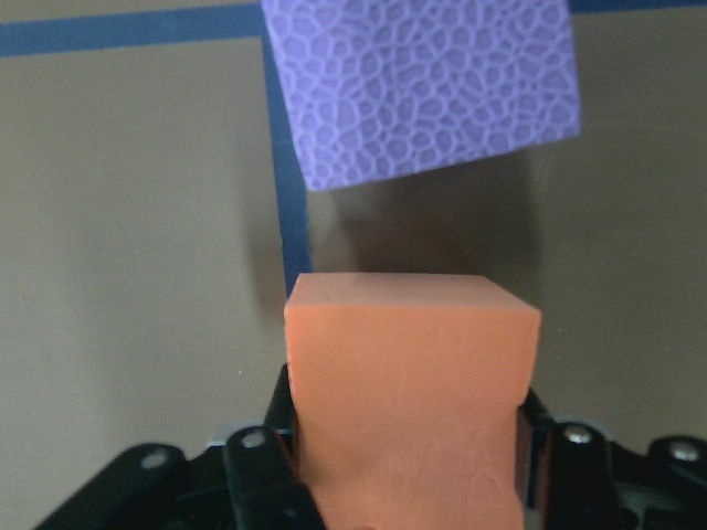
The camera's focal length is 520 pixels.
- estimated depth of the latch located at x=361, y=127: Not visible.
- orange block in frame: Yes.
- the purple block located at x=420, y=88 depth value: 10.3 centimeters.
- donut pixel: Donut not found.
